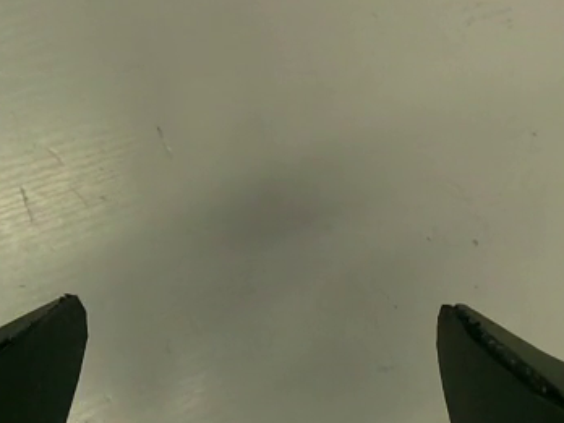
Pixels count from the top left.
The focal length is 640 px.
Input: Range to the spot at pixel (41, 89)? Use a full sentence.
Output: From the look of it, the spot at pixel (41, 89) is 27.2cm from the camera.
Input: Range to the spot at pixel (258, 123)? Use a full sentence.
Output: From the look of it, the spot at pixel (258, 123) is 29.4cm from the camera.
Input: Range to the spot at pixel (446, 132)? Use a full sentence.
Output: From the look of it, the spot at pixel (446, 132) is 31.5cm from the camera.
